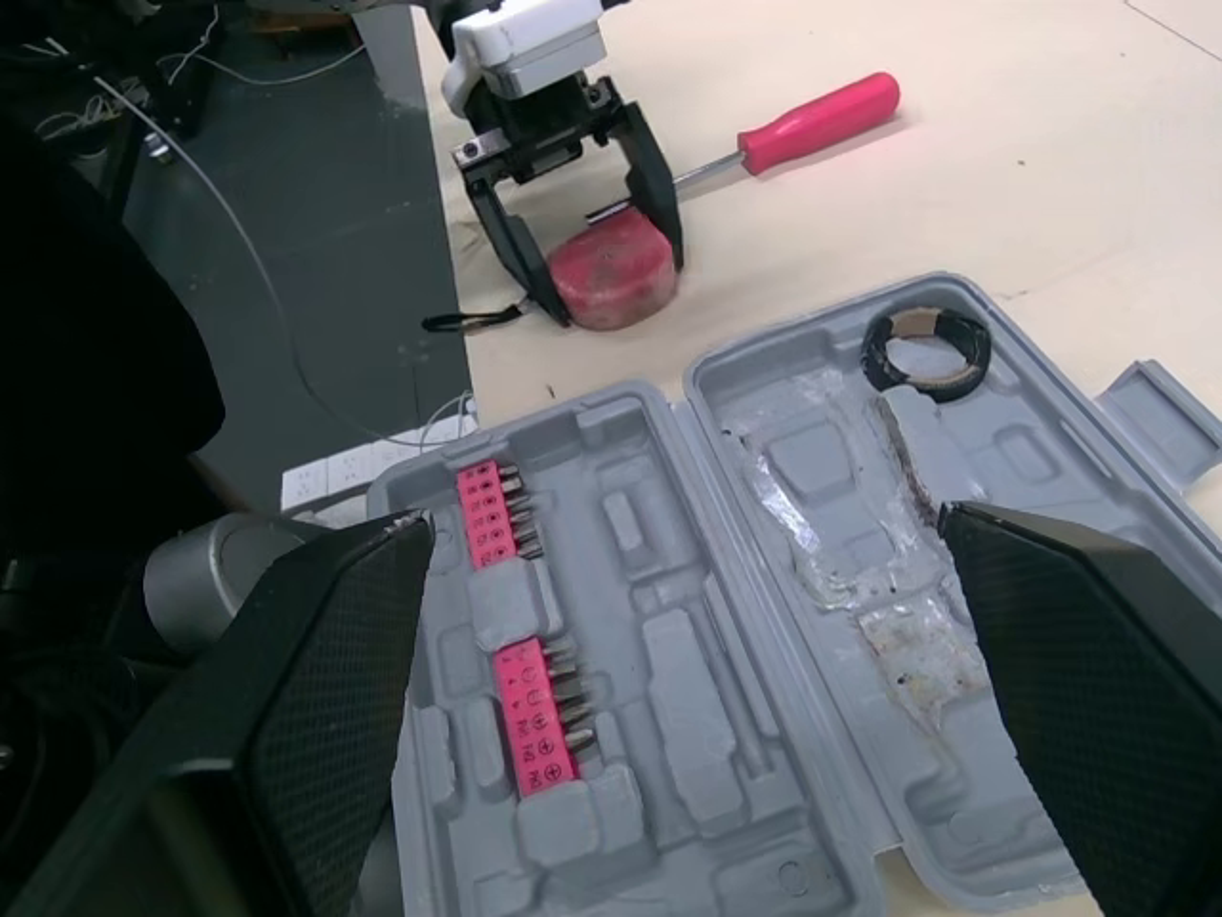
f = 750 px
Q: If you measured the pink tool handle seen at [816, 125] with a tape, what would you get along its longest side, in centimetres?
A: It measures roughly 8.4 centimetres.
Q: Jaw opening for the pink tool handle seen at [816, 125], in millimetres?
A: 25 millimetres, roughly.
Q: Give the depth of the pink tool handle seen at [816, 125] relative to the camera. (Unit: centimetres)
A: Looks like 37.9 centimetres.
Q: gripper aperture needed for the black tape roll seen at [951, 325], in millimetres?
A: 44 millimetres or so.
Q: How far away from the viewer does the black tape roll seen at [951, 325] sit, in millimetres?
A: Roughly 286 millimetres.
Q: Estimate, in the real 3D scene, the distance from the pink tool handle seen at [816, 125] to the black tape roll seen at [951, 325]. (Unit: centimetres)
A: Approximately 15.3 centimetres.
